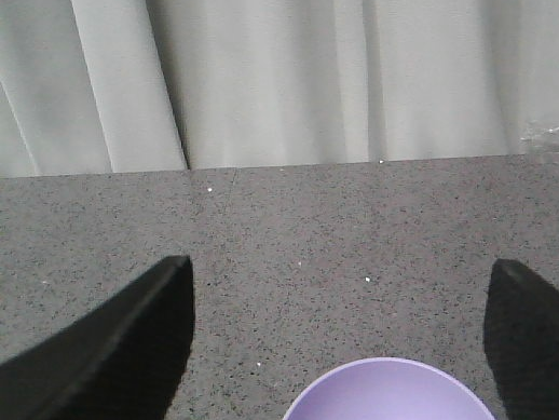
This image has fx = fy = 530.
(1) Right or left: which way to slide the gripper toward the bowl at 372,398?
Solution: right
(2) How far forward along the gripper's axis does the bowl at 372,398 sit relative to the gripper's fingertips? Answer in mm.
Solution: 174
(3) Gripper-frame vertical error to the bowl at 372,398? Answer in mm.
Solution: 202 down
